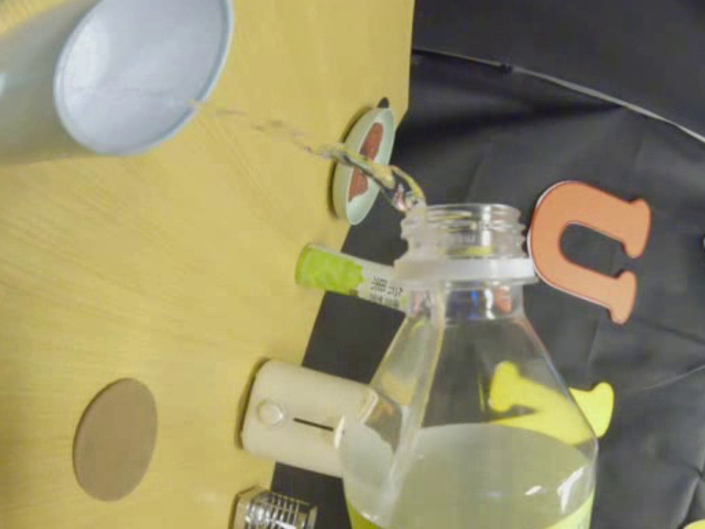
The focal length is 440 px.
larger camera distance the cream box @ (303, 415) or the round brown coaster @ (115, 440) ... The cream box.
farther of the spot at pixel (696, 452) and the spot at pixel (204, 410) ... The spot at pixel (696, 452).
greater camera distance (the spot at pixel (357, 51), the spot at pixel (236, 255)) ... The spot at pixel (357, 51).
distance camera to the spot at pixel (195, 455) ... 0.492 meters.
the spot at pixel (315, 165)/the spot at pixel (483, 255) closer to camera ... The spot at pixel (483, 255).
direct distance the cream box @ (303, 415)–the round brown coaster @ (115, 440) ... 0.240 meters.
